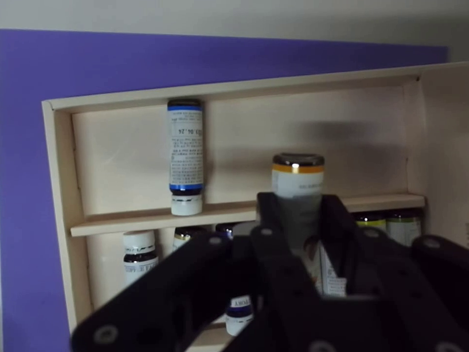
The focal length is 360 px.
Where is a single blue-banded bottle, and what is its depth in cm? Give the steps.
Position in the image: (185, 151)
Opposite edges: (185, 99), (187, 215)
Span in pixels = √((187 - 185)² + (215 - 99)²) = 116 px
Real span ≈ 7.8 cm
Distance from the camera = focal length · real span / span in pixels = 360 · 7.8 / 116 = 24.2 cm
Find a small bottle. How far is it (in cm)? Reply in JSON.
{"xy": [297, 183], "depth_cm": 16.1}
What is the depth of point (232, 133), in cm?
26.0
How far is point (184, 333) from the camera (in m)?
0.100
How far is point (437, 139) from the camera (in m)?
0.240
